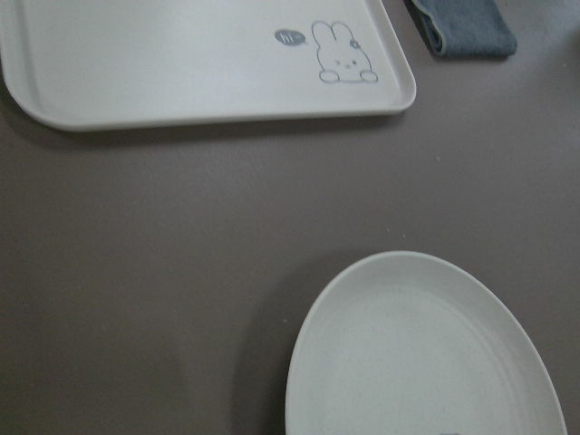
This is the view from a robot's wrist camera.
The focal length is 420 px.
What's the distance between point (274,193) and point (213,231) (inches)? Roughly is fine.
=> Around 2 inches
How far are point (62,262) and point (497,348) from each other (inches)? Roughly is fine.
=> Around 11 inches
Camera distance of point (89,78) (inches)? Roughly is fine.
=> Around 11 inches
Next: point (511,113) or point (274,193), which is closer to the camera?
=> Point (274,193)
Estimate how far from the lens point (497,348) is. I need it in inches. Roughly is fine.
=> Around 12 inches
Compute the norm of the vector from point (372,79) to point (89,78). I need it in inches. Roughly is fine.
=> Around 9 inches
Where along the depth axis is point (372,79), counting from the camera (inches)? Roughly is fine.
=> Around 15 inches
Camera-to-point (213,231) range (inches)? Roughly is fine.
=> Around 10 inches
